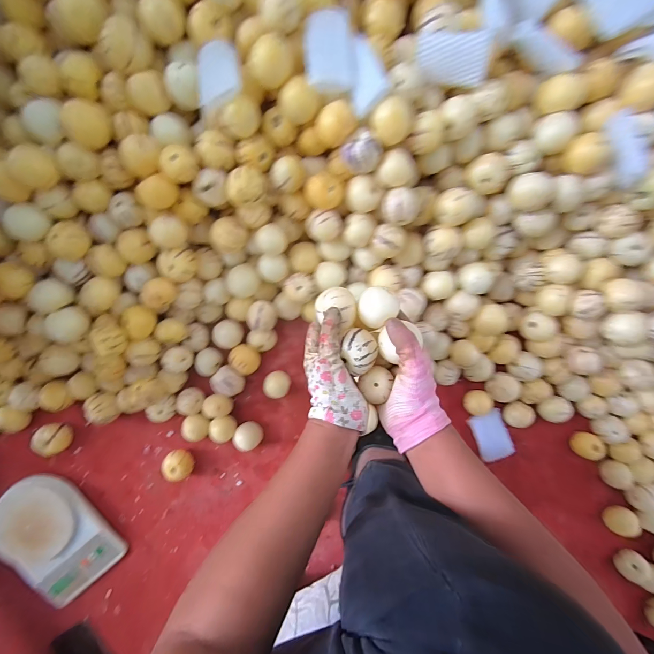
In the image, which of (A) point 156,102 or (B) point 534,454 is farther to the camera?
(B) point 534,454

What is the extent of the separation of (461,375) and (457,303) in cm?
14.7

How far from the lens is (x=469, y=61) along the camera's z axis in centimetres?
39.8

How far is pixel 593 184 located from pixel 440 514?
49.5 centimetres

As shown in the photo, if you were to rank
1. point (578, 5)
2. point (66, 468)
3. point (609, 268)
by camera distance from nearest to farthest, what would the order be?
point (578, 5) < point (609, 268) < point (66, 468)

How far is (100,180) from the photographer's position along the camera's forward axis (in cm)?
45.2

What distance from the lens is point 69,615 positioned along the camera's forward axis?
600 mm

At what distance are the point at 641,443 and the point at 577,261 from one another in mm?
360

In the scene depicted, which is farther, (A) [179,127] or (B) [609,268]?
(B) [609,268]

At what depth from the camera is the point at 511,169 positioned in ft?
1.50

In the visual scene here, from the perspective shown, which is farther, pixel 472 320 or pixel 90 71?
pixel 472 320

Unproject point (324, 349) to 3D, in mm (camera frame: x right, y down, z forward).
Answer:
(-3, 24, 343)

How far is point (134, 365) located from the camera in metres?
0.54

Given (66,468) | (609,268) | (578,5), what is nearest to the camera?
(578,5)

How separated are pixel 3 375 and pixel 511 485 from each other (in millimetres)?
968

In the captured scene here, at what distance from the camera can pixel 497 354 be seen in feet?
1.93

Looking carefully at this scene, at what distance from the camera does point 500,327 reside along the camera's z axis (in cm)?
54.0

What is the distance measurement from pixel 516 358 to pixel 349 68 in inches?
20.60

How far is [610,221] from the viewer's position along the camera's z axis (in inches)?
18.63

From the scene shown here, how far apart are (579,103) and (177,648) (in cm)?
72.1

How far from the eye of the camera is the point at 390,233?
1.559 ft

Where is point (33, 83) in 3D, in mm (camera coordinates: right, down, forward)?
(-366, -304, 402)

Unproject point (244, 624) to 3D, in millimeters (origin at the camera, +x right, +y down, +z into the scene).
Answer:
(-61, 222, 240)
